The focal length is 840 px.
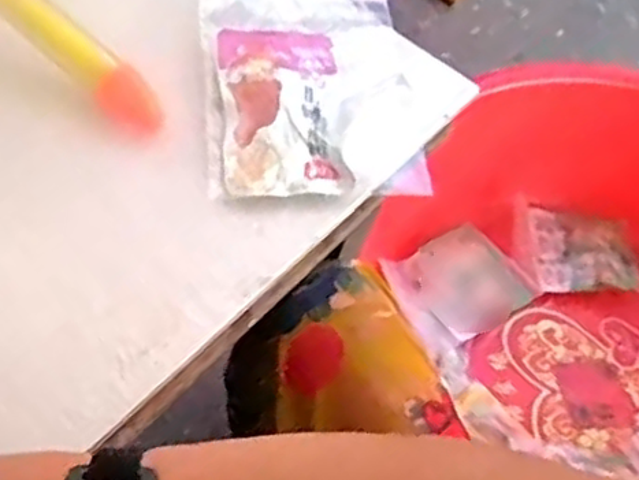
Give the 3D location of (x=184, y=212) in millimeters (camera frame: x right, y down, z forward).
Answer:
(-83, -17, 508)

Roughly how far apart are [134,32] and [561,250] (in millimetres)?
721

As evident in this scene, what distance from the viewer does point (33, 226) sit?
1.595 ft

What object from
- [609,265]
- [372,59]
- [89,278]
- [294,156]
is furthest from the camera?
[609,265]

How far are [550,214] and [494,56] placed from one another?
34.7 centimetres

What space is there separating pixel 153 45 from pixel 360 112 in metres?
0.144

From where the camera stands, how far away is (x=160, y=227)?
1.644ft

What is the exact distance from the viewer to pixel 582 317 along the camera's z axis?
1.083 metres

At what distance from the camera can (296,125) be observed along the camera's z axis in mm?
542

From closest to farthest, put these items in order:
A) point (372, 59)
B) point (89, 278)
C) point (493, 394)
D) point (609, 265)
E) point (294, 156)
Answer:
point (89, 278), point (294, 156), point (372, 59), point (493, 394), point (609, 265)

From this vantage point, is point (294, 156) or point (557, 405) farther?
point (557, 405)

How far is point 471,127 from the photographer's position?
1.113 m

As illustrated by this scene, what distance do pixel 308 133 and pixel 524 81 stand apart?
23.95 inches

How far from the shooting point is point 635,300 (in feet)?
3.555

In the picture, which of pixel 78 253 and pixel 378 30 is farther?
pixel 378 30

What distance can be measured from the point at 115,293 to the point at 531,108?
74.6 cm

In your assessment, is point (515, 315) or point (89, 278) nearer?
point (89, 278)

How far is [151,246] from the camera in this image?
493 mm

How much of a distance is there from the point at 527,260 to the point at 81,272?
74.6 centimetres

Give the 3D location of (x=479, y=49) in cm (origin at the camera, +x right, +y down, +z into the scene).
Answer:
(24.5, -29.5, 136.7)

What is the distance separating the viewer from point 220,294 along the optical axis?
484 mm

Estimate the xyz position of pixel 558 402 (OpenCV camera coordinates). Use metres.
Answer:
(0.275, 0.190, 1.009)

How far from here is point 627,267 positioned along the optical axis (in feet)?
3.657
